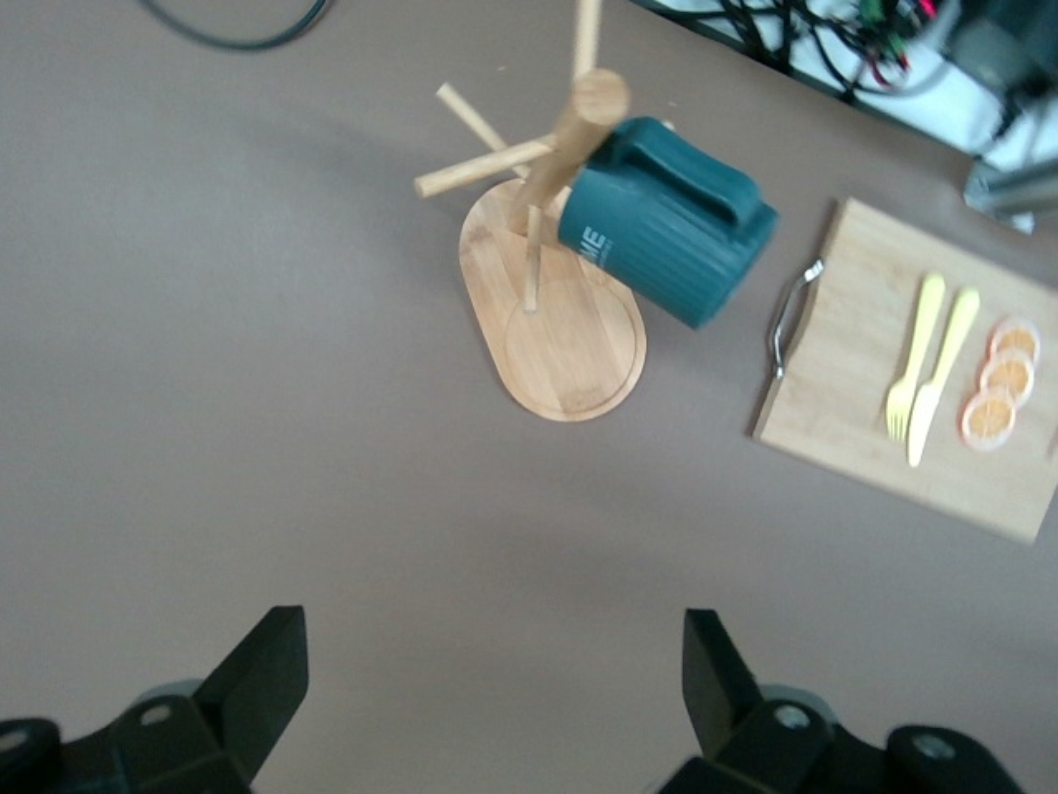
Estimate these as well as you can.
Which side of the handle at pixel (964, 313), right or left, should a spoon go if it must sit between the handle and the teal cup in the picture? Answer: left
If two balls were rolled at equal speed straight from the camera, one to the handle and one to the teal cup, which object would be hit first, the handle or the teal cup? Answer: the teal cup
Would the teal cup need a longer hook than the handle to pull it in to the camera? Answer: no
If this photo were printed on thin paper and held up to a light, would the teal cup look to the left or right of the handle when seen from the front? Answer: left
